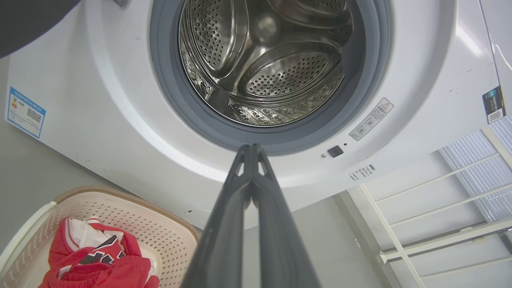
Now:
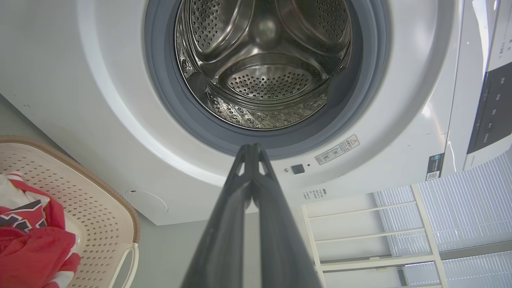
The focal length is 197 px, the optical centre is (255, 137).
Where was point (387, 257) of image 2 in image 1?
[482, 224]
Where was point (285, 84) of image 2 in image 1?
[302, 71]
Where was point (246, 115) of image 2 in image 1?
[273, 114]
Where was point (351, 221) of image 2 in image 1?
[426, 194]
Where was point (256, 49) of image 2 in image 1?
[263, 49]
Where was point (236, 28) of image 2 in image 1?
[238, 36]
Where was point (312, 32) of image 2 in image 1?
[312, 11]
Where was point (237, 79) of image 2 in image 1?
[254, 83]
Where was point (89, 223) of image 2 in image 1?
[160, 247]
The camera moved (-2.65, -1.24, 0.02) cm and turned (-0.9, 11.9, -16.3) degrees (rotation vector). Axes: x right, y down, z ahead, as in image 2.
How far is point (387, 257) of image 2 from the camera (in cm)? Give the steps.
Match in image 1: (482, 224)
Lens distortion: too large to triangulate
Estimated depth: about 181.3 cm
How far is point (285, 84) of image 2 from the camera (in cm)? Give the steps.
Match in image 1: (302, 71)
Lens distortion: small
Without the rotation = (302, 71) rotated by (0.9, -11.9, 16.3) degrees = (277, 80)
Parallax in x = 277 - 285 = -8 px, too small to triangulate
Estimated depth: about 70.5 cm
